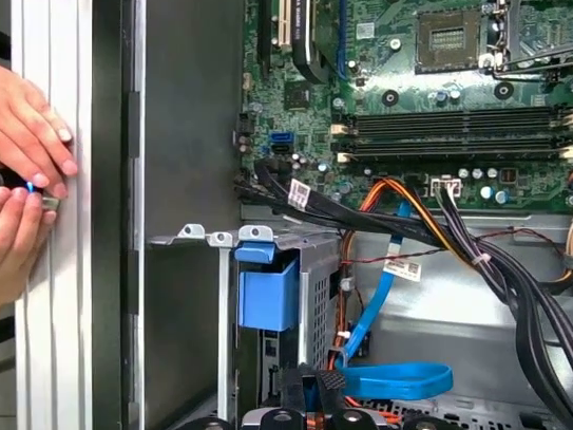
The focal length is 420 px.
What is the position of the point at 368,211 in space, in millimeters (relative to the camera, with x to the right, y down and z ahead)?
(52, -2, 265)

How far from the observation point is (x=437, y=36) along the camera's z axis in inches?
11.82

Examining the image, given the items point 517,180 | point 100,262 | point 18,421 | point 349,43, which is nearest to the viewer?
point 100,262

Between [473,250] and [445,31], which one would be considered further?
[445,31]

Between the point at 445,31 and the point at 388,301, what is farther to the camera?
the point at 388,301

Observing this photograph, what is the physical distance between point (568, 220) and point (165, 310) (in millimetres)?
271

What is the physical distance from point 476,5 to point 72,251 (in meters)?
0.43

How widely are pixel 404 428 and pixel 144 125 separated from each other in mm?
171

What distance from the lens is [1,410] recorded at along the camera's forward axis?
59.22 inches

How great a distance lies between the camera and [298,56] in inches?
10.44

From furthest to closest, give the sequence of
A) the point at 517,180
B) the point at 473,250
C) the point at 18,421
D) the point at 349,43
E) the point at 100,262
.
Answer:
the point at 18,421 → the point at 349,43 → the point at 517,180 → the point at 473,250 → the point at 100,262

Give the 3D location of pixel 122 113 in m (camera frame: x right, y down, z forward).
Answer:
(-0.078, -0.048, 0.201)

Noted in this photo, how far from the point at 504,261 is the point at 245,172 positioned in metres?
0.20

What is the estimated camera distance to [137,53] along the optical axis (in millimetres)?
205

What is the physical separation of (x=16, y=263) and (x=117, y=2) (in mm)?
332

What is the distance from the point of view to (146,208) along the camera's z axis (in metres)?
0.21

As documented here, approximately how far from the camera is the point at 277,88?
34.2cm

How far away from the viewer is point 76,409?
0.44 m

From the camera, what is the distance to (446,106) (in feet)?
0.98

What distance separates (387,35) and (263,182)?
0.14 meters

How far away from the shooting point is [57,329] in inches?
17.69

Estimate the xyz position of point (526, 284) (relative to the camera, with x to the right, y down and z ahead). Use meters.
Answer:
(0.130, 0.038, 0.225)

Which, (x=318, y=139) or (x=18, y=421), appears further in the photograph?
(x=18, y=421)
